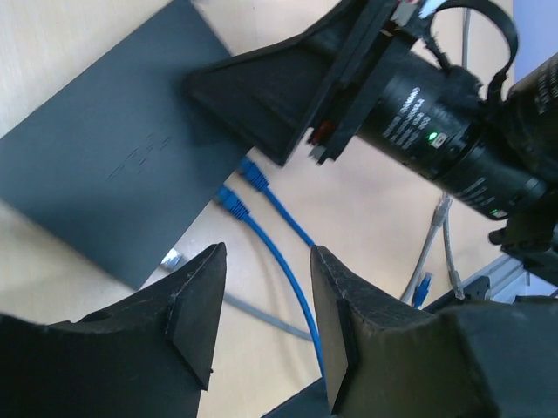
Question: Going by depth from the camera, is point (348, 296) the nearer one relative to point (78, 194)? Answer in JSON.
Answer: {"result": true}

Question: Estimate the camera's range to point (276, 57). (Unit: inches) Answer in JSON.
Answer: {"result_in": 6.8}

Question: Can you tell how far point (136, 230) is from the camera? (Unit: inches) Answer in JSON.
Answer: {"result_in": 7.8}

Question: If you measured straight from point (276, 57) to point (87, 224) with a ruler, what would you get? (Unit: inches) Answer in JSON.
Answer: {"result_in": 5.2}

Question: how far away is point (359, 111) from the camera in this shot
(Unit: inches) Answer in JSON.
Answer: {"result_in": 6.9}

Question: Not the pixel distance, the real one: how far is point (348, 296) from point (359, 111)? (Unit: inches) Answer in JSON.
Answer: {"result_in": 4.6}

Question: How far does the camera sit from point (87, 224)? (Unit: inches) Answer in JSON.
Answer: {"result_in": 7.2}

